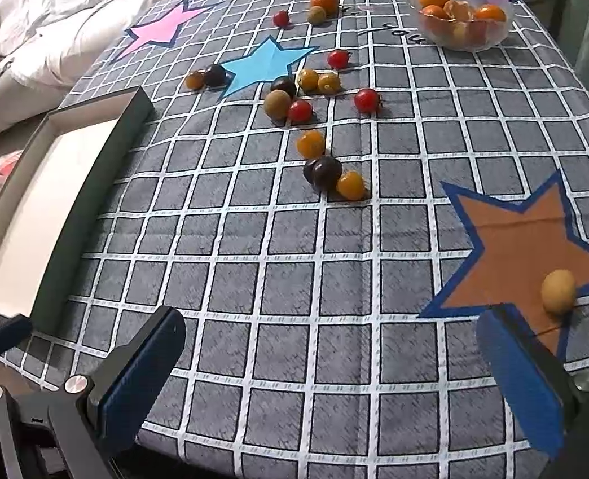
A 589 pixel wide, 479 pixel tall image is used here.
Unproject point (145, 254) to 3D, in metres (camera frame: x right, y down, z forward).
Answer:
(-0.124, 0.014, 0.271)

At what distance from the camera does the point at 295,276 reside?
0.23 metres

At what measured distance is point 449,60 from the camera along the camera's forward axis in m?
0.30

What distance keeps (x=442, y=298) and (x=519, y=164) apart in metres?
0.13

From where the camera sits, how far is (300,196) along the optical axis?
0.860 feet

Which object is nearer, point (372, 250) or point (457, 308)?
point (457, 308)

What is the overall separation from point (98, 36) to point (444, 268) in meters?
1.45

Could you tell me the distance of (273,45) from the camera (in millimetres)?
385

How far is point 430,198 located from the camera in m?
0.23

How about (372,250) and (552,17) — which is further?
(552,17)

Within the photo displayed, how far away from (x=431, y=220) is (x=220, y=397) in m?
0.18

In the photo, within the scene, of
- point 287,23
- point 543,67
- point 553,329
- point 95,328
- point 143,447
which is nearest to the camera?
point 553,329

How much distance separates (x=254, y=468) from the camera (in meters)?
0.17

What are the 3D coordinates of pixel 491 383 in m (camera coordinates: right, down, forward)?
(0.110, 0.086, 0.165)

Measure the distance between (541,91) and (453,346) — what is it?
10.59 inches

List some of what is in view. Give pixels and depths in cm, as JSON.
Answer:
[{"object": "tray", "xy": [106, 175], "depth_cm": 31.3}, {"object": "orange star", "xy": [518, 249], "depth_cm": 19.8}, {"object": "yellow fruit", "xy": [558, 289], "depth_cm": 16.1}]

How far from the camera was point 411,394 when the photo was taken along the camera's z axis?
175 millimetres

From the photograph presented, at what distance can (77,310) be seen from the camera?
0.26 metres
